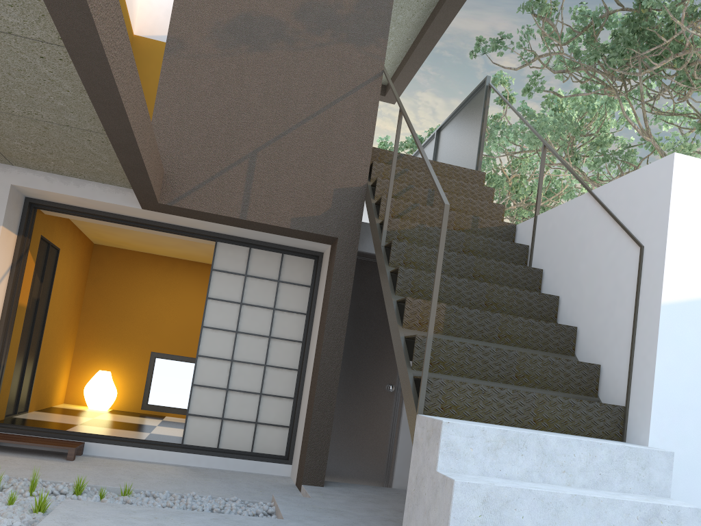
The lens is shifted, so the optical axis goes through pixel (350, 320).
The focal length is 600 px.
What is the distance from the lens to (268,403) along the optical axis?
546 centimetres

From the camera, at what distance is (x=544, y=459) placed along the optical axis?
2670mm

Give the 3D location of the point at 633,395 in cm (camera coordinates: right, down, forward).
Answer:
(147, 39, 313)

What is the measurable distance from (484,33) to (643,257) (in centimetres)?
1720

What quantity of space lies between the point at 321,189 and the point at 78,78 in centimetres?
222

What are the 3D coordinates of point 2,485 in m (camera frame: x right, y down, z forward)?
(-2.06, 0.98, 3.57)

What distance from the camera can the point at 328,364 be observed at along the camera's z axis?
4.82m

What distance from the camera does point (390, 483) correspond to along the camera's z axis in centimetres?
522

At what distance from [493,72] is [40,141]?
649 inches

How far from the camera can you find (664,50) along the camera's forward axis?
577 cm

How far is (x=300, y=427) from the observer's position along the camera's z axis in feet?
17.3

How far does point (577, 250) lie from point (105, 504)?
3.19 m

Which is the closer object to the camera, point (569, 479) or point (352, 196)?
point (569, 479)

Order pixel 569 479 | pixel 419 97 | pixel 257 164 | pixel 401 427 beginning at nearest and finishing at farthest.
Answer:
pixel 569 479
pixel 257 164
pixel 401 427
pixel 419 97

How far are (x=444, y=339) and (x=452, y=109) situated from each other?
16.2m

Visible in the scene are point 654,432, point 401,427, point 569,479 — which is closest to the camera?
point 569,479

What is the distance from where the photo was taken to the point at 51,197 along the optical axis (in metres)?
4.94

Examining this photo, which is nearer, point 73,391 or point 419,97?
point 73,391

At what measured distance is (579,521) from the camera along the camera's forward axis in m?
2.47

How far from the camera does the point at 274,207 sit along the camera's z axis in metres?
4.81

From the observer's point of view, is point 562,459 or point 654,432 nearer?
point 562,459

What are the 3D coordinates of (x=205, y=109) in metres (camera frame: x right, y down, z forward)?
(-1.14, -1.66, 4.74)

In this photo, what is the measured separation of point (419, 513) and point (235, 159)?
3.22 meters
